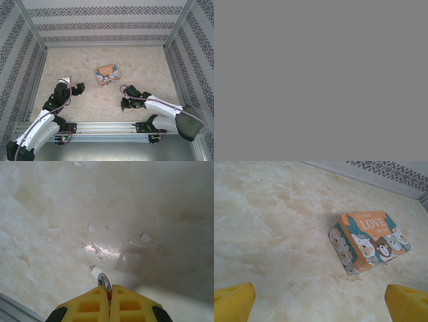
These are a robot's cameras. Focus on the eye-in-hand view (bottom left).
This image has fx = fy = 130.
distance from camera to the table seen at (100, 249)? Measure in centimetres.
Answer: 11.8 centimetres
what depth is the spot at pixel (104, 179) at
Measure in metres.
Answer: 0.101 metres
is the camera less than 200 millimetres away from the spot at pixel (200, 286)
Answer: Yes
